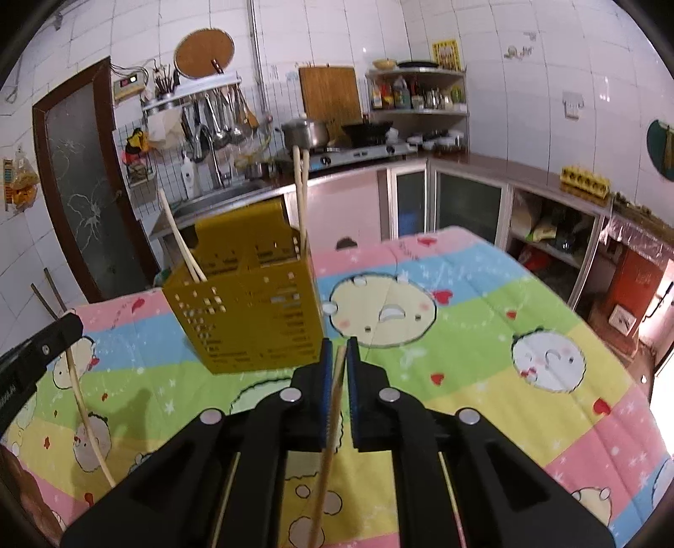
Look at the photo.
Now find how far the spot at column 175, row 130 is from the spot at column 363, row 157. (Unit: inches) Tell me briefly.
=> roughly 40.6 inches
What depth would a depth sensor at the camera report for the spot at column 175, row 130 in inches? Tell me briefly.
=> Estimated at 39.8 inches.
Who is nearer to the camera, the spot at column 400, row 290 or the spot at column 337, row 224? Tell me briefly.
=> The spot at column 400, row 290, I think.
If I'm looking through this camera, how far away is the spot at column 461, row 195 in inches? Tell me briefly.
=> About 51.4 inches from the camera.
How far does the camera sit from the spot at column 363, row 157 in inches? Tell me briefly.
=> Looks like 49.4 inches.
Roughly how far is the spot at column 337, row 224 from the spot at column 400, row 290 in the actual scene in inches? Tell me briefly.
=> Roughly 40.7 inches.
